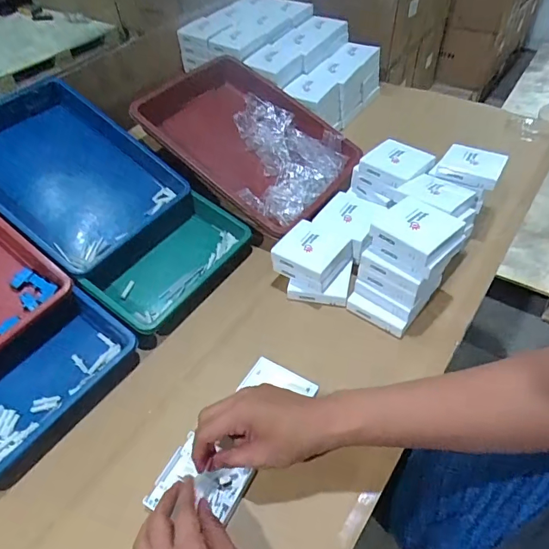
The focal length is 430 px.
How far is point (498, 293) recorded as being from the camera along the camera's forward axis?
4.705 feet

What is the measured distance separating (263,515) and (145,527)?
0.384 feet

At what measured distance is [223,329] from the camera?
628 millimetres

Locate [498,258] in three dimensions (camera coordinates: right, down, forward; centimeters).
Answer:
(34.9, -2.5, 67.8)

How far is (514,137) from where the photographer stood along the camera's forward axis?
88.4cm

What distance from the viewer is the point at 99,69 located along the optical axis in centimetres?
77.9

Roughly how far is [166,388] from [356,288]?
0.295m

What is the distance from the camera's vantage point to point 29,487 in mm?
515

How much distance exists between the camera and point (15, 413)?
20.80 inches

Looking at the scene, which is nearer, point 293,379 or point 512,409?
point 512,409

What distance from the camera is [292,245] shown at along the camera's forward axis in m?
0.619

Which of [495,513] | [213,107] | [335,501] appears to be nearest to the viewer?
[495,513]

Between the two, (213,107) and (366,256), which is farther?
(213,107)

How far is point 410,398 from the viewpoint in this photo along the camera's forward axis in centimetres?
41.2

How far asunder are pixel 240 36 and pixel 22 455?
793 millimetres

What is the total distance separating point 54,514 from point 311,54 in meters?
0.834

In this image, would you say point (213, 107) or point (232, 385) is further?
point (213, 107)

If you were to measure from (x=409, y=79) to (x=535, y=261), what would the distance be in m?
1.314

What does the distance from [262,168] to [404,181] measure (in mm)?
258

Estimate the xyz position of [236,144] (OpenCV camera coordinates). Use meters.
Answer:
(-0.069, -0.234, 0.782)

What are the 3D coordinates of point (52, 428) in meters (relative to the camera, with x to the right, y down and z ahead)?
(-0.273, 0.190, 0.535)

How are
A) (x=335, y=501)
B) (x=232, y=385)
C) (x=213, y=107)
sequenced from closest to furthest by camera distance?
1. (x=335, y=501)
2. (x=232, y=385)
3. (x=213, y=107)

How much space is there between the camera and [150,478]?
0.580m
